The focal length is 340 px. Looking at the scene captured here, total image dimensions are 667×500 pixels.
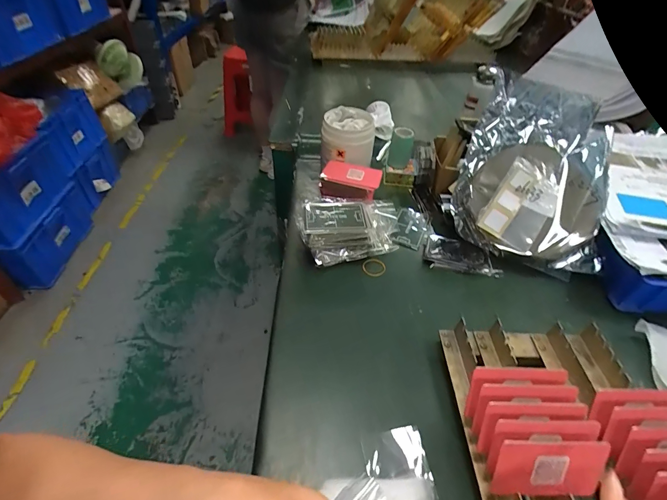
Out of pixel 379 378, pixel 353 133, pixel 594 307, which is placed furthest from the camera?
pixel 353 133

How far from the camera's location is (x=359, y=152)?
60.4cm

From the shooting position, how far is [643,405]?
291 millimetres

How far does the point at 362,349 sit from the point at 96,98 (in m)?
2.108

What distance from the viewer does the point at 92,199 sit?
5.329 ft

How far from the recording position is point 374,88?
3.407 ft

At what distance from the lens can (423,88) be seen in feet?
3.371

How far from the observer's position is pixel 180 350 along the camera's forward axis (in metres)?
1.189

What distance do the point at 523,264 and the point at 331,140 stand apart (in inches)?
14.51

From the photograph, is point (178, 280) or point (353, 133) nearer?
point (353, 133)

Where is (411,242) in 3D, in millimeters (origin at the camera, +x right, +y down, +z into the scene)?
(122, -11, 536)

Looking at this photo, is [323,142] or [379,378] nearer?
[379,378]

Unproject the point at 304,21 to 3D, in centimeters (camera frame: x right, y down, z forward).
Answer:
(-11.5, -92.0, 138.1)

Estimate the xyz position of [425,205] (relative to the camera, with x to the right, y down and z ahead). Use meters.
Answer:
(0.163, -0.079, 0.608)

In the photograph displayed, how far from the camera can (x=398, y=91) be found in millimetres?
1031

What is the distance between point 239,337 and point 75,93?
1376 mm

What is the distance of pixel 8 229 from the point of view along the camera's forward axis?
1.172m

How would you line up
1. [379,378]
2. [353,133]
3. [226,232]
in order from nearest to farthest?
[379,378] → [353,133] → [226,232]

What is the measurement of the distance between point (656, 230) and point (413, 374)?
0.387m

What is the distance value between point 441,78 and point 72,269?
1537mm

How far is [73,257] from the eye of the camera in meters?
1.433

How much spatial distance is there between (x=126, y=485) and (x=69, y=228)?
5.029ft

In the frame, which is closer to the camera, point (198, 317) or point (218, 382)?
point (218, 382)
